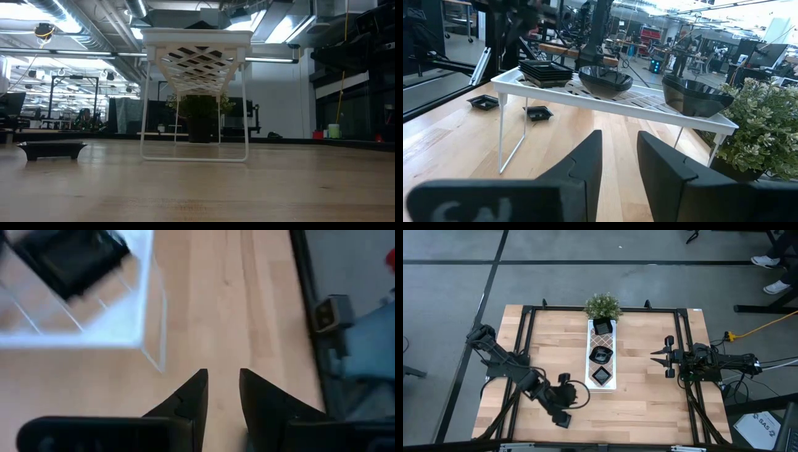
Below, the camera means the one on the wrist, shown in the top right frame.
The separation between the fingertips and the tray seen at column 537, row 112 measures 17.3 inches.
